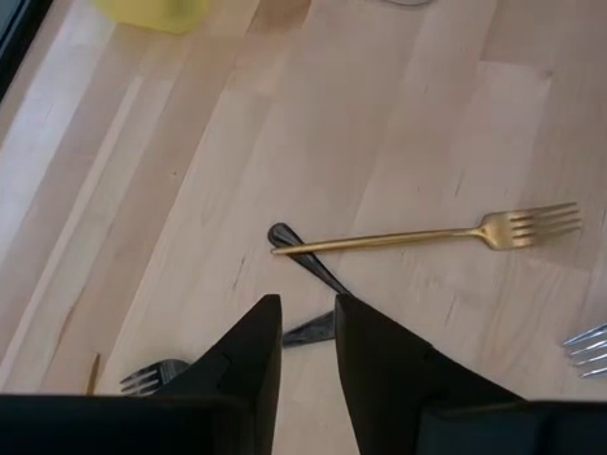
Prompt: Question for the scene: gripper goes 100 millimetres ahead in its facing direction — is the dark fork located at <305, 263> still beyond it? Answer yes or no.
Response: Yes.

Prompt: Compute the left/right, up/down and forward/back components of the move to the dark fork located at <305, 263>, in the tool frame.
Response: Right: 16 millimetres; down: 62 millimetres; forward: 173 millimetres.

